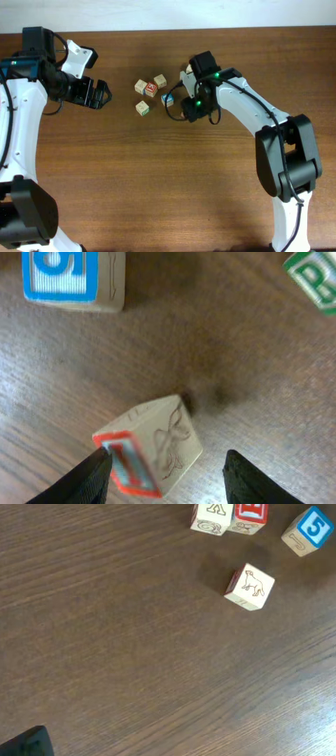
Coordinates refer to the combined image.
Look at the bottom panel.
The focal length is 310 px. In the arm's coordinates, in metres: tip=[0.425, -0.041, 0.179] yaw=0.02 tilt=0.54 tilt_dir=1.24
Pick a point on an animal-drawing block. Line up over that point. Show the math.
Animal-drawing block: pixel (249, 586)
Spot straight below the gripper: (162, 678)
Offset right in the image ≈ 0.072 m
Offset up in the image ≈ 0.083 m
Image right, in the arm's axes = (cos(yaw), sin(yaw)) = (cos(0.02), sin(0.02)) = (1.000, 0.020)
Image up, in the arm's axes = (-sin(yaw), cos(yaw)) = (-0.020, 1.000)
Move = offset right * image right + offset up * image up = 0.072 * (1.000, 0.020) + 0.083 * (-0.020, 1.000) = (0.070, 0.084) m
Goal = tip + move = (0.425, -0.041) + (0.070, 0.084) = (0.495, 0.043) m
Length of the move = sqrt(0.070^2 + 0.084^2) = 0.109 m
Lined up before the move (within 0.02 m)? 0.109 >= 0.02, so no
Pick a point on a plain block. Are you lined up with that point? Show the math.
Plain block: pixel (212, 510)
Spot straight below the gripper: (162, 678)
Offset right in the image ≈ 0.038 m
Offset up in the image ≈ 0.145 m
Image right, in the arm's axes = (cos(yaw), sin(yaw)) = (cos(0.02), sin(0.02)) = (1.000, 0.020)
Image up, in the arm's axes = (-sin(yaw), cos(yaw)) = (-0.020, 1.000)
Move = offset right * image right + offset up * image up = 0.038 * (1.000, 0.020) + 0.145 * (-0.020, 1.000) = (0.035, 0.146) m
Goal = tip + move = (0.425, -0.041) + (0.035, 0.146) = (0.460, 0.105) m
Length of the move = sqrt(0.035^2 + 0.146^2) = 0.150 m
Lined up (within 0.02 m)? 0.150 >= 0.02, so no
